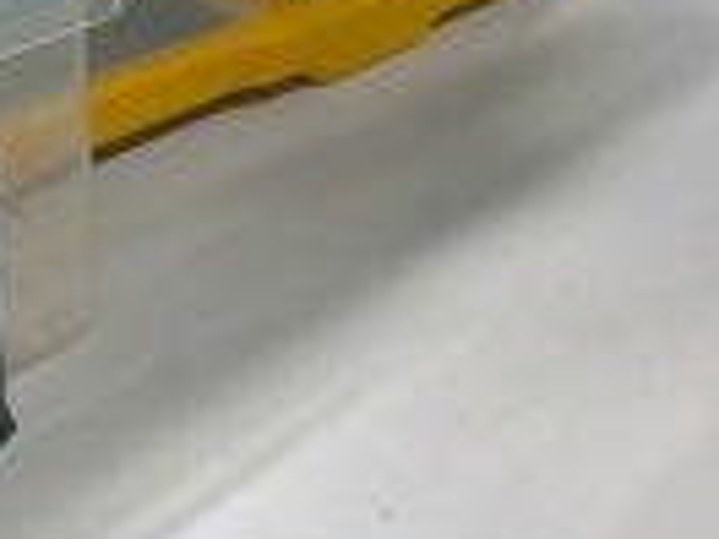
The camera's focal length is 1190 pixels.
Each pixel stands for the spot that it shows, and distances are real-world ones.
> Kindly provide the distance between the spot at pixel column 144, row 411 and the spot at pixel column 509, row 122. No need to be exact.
around 0.17 m
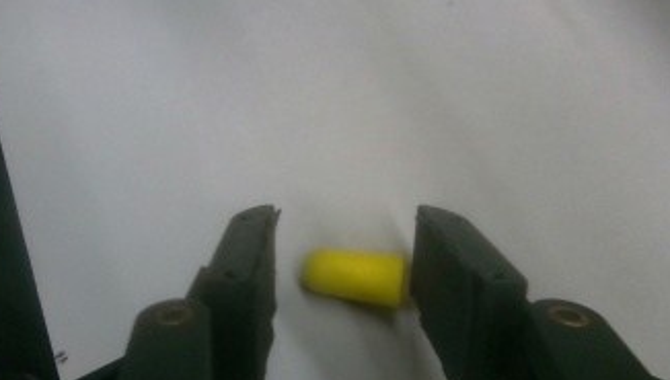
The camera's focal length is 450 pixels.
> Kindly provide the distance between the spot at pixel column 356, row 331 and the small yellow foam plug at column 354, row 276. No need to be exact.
around 0.02 m
